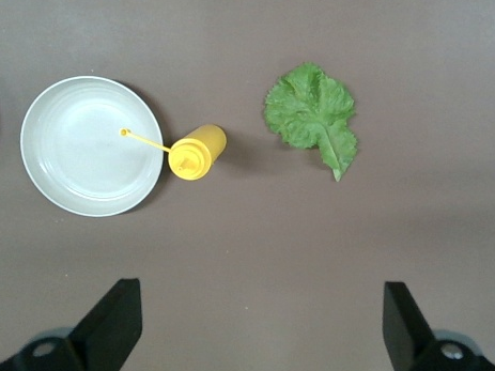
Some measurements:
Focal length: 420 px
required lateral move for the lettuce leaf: right
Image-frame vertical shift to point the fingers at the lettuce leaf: up
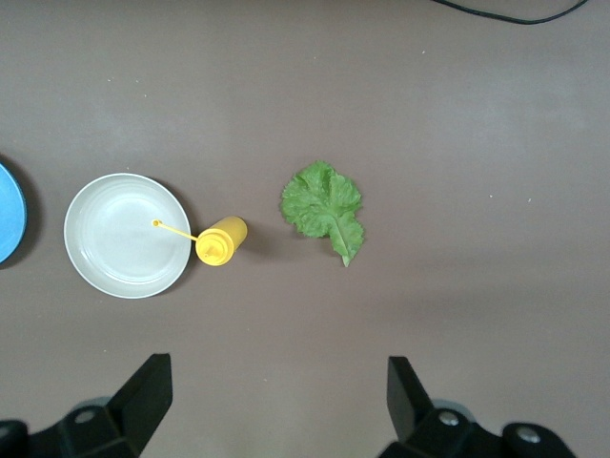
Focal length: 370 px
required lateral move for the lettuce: right
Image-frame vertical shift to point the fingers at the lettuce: up
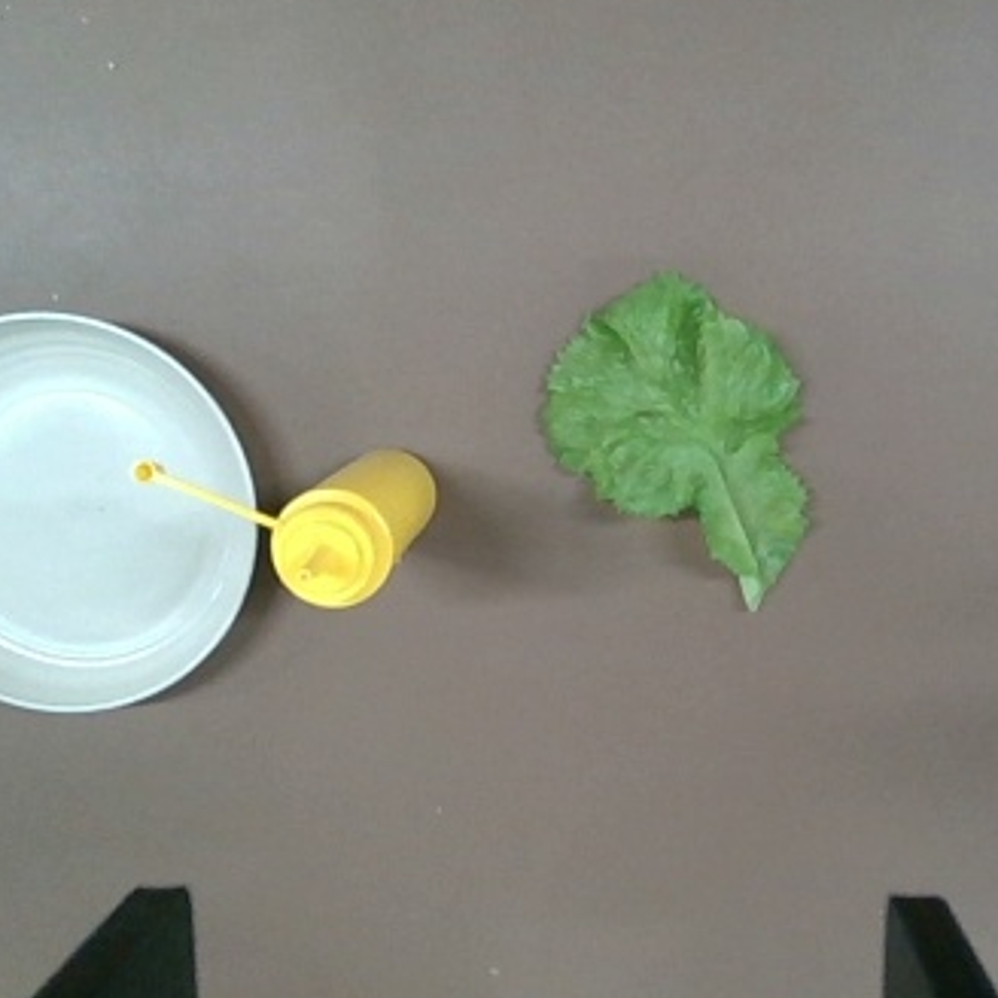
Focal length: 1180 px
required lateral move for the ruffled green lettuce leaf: right
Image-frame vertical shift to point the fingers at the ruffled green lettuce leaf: up
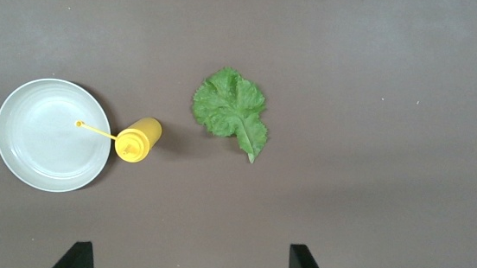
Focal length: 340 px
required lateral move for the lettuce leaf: right
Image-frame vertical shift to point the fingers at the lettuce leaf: up
